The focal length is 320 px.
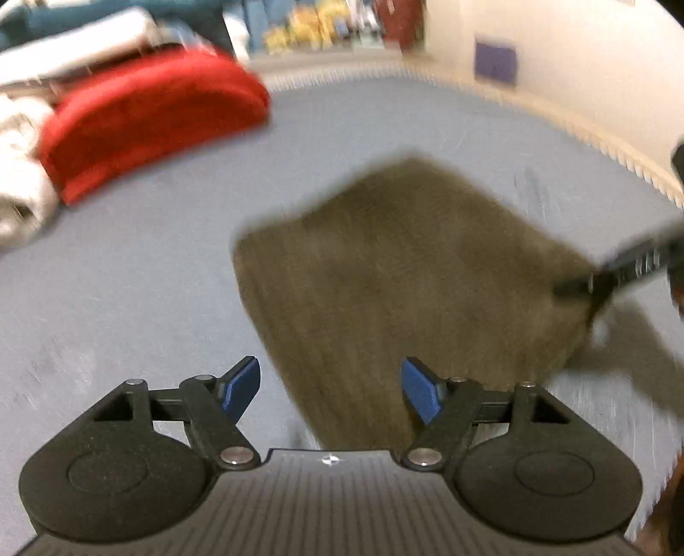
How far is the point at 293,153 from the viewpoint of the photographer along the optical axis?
1.911ft

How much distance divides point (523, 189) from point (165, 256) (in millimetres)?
559

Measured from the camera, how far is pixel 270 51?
4.167 feet

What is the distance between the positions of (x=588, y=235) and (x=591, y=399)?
277 millimetres

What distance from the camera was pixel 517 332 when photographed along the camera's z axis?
0.608ft

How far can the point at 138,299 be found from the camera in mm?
326

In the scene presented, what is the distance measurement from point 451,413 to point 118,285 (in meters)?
0.41

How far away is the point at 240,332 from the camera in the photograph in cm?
28.6

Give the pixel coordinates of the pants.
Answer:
(406, 278)

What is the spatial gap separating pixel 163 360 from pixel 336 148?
1.642 ft

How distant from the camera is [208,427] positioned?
0.07 meters

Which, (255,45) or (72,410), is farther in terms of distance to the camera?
(255,45)

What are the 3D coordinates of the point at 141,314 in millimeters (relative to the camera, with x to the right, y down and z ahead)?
(-213, 30, 308)

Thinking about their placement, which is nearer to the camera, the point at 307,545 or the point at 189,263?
the point at 307,545

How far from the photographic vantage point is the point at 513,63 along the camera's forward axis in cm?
102.1

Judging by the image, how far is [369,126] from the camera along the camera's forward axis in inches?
26.70

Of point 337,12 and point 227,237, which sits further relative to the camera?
point 337,12

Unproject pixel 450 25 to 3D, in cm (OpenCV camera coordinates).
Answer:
(62.0, -137.8, 116.6)
